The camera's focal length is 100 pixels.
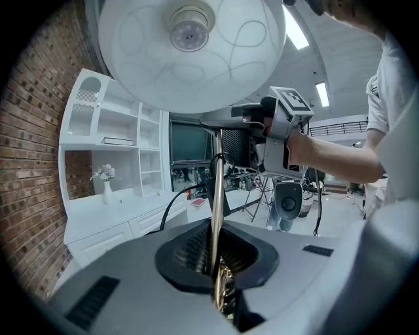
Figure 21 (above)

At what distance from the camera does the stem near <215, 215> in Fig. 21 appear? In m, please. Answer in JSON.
{"estimate_m": 0.10}
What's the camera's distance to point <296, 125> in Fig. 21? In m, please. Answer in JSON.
{"estimate_m": 0.13}
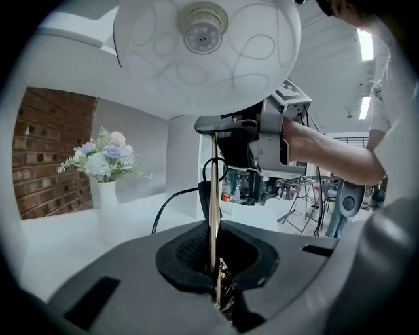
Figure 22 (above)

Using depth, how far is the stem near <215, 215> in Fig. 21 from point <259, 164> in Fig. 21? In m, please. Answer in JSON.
{"estimate_m": 0.09}
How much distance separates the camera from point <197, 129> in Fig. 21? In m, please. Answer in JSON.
{"estimate_m": 1.99}
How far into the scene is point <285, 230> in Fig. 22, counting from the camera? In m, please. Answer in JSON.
{"estimate_m": 1.20}
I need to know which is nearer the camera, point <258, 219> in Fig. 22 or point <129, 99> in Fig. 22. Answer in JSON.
{"estimate": "point <129, 99> in Fig. 22"}
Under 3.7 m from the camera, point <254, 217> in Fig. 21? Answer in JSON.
{"estimate": true}
